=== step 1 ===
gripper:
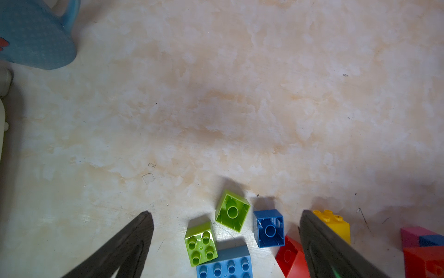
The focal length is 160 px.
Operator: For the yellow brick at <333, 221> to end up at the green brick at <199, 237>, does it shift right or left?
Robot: Left
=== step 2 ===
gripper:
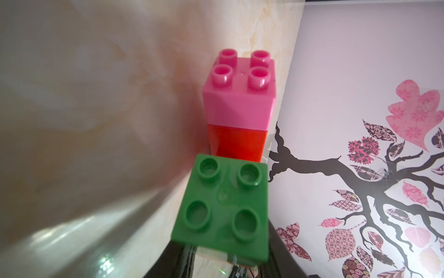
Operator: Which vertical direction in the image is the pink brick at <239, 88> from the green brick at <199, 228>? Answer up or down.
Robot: Up
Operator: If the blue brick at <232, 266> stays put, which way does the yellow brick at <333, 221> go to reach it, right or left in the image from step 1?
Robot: Left
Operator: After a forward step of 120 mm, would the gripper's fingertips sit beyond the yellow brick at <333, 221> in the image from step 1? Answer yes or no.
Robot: Yes
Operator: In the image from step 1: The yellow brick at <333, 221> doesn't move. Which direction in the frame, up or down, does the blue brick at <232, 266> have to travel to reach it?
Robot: Up
